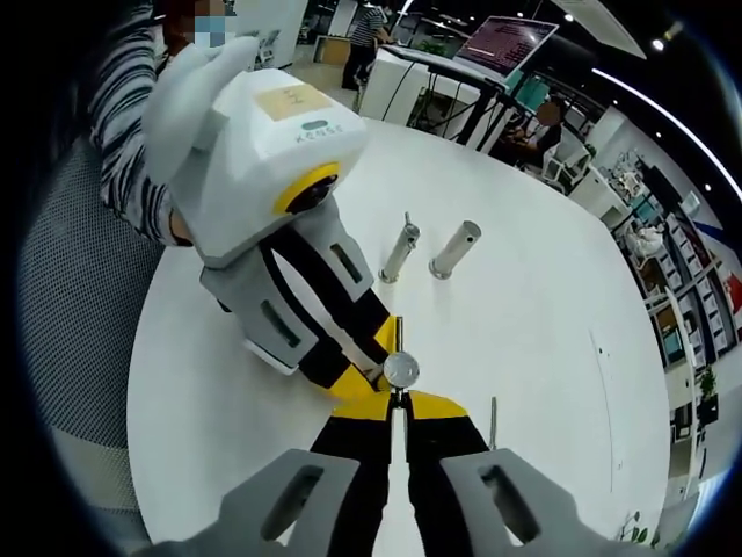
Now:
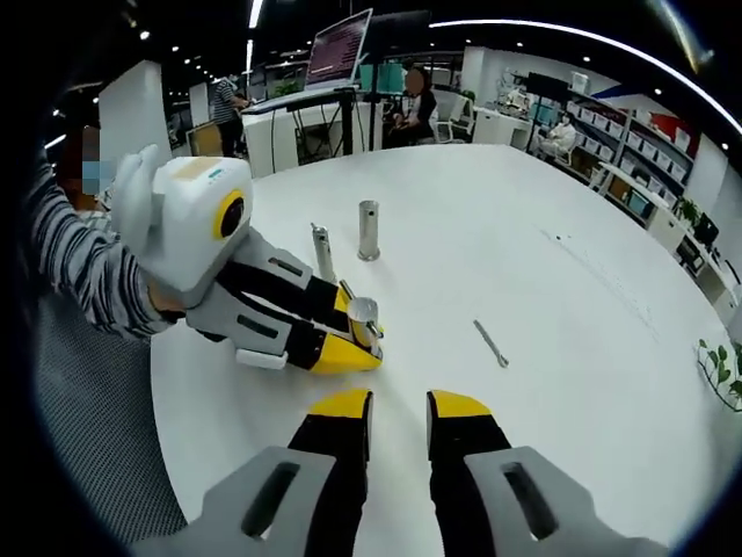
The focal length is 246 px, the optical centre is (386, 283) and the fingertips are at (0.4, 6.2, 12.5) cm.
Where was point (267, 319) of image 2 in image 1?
[294, 320]
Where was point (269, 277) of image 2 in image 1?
[322, 266]
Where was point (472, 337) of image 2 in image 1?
[484, 409]
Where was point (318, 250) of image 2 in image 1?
[398, 245]
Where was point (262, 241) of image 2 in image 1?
[336, 219]
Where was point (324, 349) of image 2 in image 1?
[338, 381]
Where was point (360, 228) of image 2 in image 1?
[449, 243]
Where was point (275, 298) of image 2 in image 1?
[318, 290]
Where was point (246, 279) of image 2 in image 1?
[295, 252]
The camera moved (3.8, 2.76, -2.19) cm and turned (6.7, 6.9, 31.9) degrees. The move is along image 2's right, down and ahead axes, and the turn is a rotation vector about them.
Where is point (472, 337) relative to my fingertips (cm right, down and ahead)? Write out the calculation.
Same point in image 1: (484, 409)
Lens distortion: too large to triangulate
Depth ≈ 20.7 cm
Right of the camera ≈ 7.7 cm
Down from the camera ≈ 4.8 cm
Offset = (right, down, depth) - fingertips = (7.7, 4.8, 20.7) - (0.4, 6.2, 12.5) = (7.3, -1.4, 8.2) cm
Would closing now pinch that exact spot? no
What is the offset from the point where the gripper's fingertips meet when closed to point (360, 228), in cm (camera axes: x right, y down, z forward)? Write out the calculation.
Same point in image 1: (449, 243)
Lens distortion: small
Without the rotation = (449, 243) rotated by (-6.7, -6.9, -31.9) degrees = (397, 253)
Disparity in x = 397 - 360 = 37 px
Pixels from centre = 397 - 386 = 11 px
Depth = (focal length × move right - pixels from centre × move ahead) / disparity = (246 × 3.8 - 11 × (-2.19)) / 37 = (934.8 - (-24.09)) / 37 = 958.89 / 37 = 25.9 cm
Right of the camera ≈ -2.8 cm
Down from the camera ≈ -6.0 cm
Offset = (right, down, depth) - fingertips = (-2.8, -6.0, 25.9) - (0.4, 6.2, 12.5) = (-3.2, -12.2, 13.4) cm
Would closing now pinch that exact spot? no
